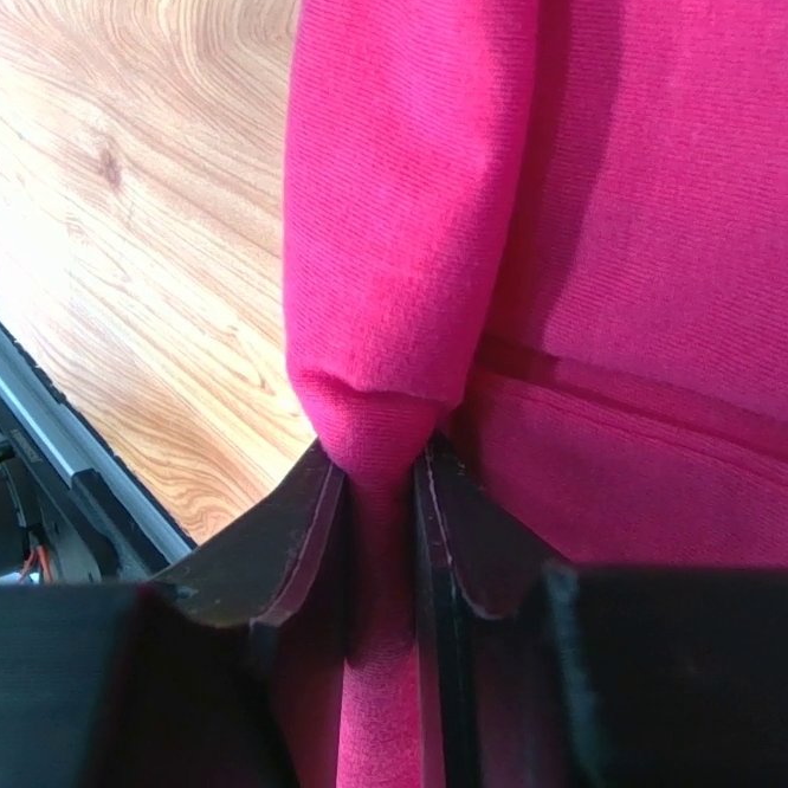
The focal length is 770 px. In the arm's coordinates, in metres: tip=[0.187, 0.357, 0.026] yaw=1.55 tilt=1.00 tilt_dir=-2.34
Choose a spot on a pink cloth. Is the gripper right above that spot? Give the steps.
Pink cloth: pixel (718, 176)
Going straight down, the gripper lands at: (390, 442)
Error right in the picture ≈ 0.060 m
Error up in the picture ≈ 0.052 m
Picture right, in the arm's axes = (cos(yaw), sin(yaw)) = (cos(1.55), sin(1.55)) = (0.021, 1.000)
Picture up, in the arm's axes = (-sin(yaw), cos(yaw)) = (-1.000, 0.021)
Move = error right * picture right + error up * picture up = 0.060 * (0.021, 1.000) + 0.052 * (-1.000, 0.021) = (-0.051, 0.061) m
Target = tip + move = (0.187, 0.357) + (-0.051, 0.061) = (0.136, 0.418) m
Distance to move = sqrt((-0.051)^2 + 0.061^2) = 0.080 m
Lined up (within 0.02 m)? 0.080 >= 0.02, so no
